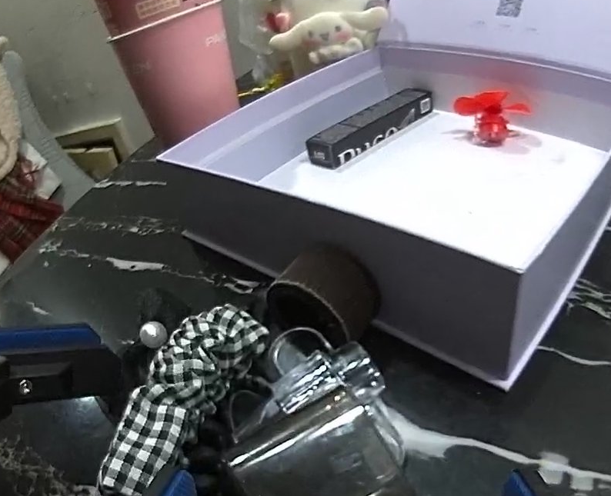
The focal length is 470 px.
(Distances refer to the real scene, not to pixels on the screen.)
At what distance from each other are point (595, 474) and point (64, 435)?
9.10 inches

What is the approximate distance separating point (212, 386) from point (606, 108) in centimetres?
29.8

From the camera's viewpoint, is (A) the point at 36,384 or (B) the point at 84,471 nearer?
(A) the point at 36,384

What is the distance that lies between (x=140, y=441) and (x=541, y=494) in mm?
112

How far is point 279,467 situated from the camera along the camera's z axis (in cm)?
11.9

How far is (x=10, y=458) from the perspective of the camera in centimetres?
19.2

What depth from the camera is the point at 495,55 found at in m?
0.313

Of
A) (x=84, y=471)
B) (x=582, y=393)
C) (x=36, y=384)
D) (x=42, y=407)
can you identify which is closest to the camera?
(x=36, y=384)

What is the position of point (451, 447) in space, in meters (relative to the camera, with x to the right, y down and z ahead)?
(0.052, 0.070, 0.151)

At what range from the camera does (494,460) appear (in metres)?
0.143

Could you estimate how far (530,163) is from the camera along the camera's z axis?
284 millimetres

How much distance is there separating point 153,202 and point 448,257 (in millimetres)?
273

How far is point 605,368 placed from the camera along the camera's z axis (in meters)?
0.159

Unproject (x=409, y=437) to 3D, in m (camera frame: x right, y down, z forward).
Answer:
(0.038, 0.068, 0.159)

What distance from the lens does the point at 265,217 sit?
0.727 ft

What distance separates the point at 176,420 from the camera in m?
0.135

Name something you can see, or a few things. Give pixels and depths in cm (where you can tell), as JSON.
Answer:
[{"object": "open lilac box", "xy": [436, 286], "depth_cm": 16.3}, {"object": "glass perfume bottle", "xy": [328, 471]}]
